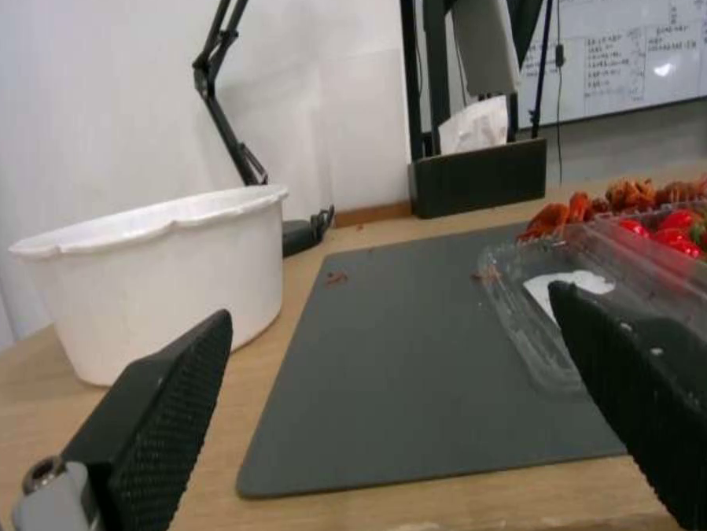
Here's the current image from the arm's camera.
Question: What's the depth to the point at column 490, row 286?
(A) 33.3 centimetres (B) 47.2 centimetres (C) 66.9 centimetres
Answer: A

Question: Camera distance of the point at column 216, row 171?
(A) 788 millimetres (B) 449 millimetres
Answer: A

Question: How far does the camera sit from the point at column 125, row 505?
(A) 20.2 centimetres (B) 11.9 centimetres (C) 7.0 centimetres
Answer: C

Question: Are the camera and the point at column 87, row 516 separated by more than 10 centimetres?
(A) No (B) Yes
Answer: A

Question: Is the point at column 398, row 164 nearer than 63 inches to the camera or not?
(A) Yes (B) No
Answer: A

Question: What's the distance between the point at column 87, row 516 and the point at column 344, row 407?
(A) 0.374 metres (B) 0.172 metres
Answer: B

